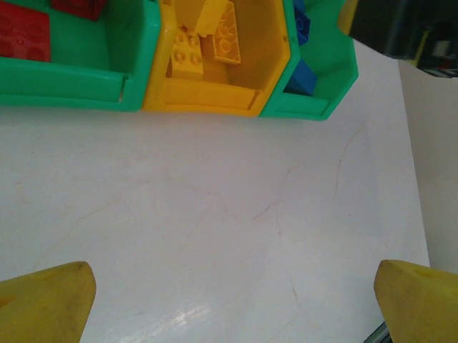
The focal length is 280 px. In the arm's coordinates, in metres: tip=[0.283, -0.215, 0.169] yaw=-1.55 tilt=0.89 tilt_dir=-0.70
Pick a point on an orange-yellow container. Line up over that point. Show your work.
Orange-yellow container: pixel (207, 96)
Where the gripper would land: (105, 246)
Error right in the image ≈ 0.062 m
Error up in the image ≈ 0.120 m
Image right, in the arm's axes = (cos(yaw), sin(yaw)) = (cos(-1.55), sin(-1.55)) = (0.021, -1.000)
Image up, in the arm's axes = (-sin(yaw), cos(yaw)) = (1.000, 0.021)
Move = error right × image right + error up × image up = 0.062 × (0.021, -1.000) + 0.120 × (1.000, 0.021) = (0.121, -0.059) m
Target = tip + move = (0.283, -0.215) + (0.121, -0.059) = (0.404, -0.274) m
Length of the move = √(0.121² + (-0.059)²) = 0.135 m
Lined up to begin with (within 0.02 m)? 0.135 ≥ 0.02, so no
